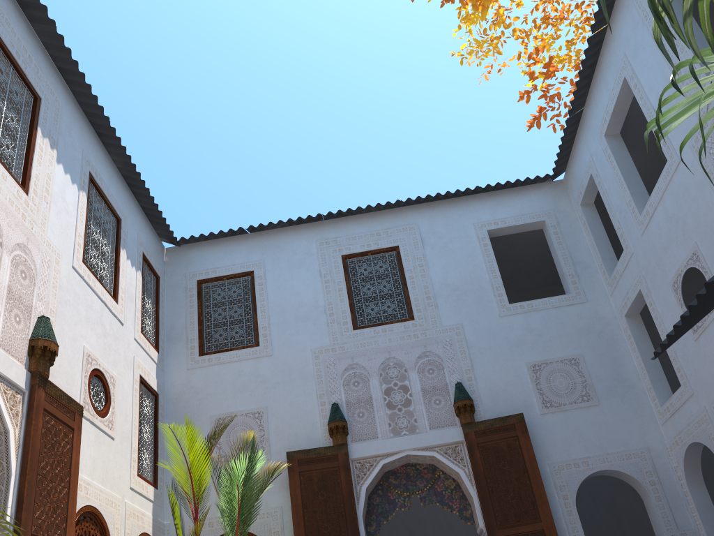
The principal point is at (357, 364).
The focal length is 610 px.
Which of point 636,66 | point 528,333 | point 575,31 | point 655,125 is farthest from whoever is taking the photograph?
point 575,31

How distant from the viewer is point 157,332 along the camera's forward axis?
248 inches

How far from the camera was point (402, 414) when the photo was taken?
5.87m

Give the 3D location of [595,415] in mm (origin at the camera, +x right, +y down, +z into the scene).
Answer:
(2228, 476, 5698)

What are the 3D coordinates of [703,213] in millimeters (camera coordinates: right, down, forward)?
(2480, -1081, 4367)

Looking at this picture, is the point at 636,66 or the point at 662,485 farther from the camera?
the point at 662,485

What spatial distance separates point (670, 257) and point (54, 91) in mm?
5076

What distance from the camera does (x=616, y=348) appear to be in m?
5.98

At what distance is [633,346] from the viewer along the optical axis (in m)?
5.86

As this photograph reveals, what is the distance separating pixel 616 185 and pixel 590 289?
3.58 ft

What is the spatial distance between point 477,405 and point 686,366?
180 centimetres

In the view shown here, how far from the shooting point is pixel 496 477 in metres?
5.43

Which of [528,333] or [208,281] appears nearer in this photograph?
[528,333]

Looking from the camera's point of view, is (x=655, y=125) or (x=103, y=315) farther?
(x=103, y=315)

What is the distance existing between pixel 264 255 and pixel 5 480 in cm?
403

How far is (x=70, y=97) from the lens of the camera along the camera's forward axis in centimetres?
512

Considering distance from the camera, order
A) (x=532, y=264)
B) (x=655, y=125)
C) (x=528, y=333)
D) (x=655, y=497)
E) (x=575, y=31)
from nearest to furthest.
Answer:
(x=655, y=125)
(x=655, y=497)
(x=528, y=333)
(x=532, y=264)
(x=575, y=31)

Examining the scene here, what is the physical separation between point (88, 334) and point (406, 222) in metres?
3.70

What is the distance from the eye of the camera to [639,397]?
226 inches

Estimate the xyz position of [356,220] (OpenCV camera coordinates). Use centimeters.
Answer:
(0, -165, 698)

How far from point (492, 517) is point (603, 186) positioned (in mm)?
3346

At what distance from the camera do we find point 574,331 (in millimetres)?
6106

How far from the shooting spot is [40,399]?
147 inches
